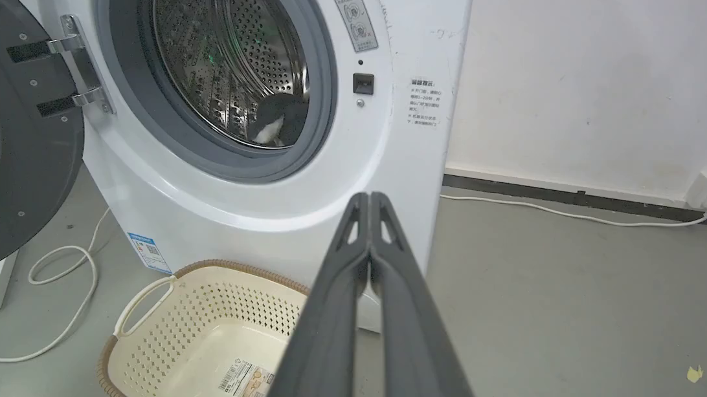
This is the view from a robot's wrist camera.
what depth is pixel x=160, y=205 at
22.5 inches
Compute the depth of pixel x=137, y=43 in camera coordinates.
18.9 inches
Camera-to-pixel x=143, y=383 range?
19.4 inches
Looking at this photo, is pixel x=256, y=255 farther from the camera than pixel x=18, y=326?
no
